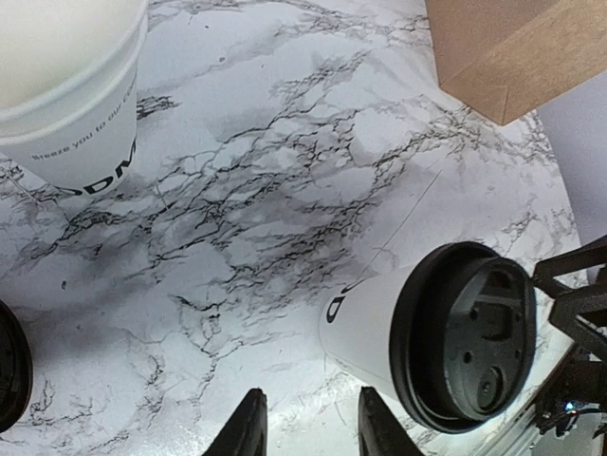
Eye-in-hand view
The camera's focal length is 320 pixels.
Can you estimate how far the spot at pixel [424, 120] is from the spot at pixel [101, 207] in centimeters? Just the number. 29.4
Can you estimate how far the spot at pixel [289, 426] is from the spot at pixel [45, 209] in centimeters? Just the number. 21.7
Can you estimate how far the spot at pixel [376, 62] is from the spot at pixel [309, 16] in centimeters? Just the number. 8.2
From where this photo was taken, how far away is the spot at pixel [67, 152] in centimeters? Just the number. 9.8
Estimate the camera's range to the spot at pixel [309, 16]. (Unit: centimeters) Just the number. 26.9
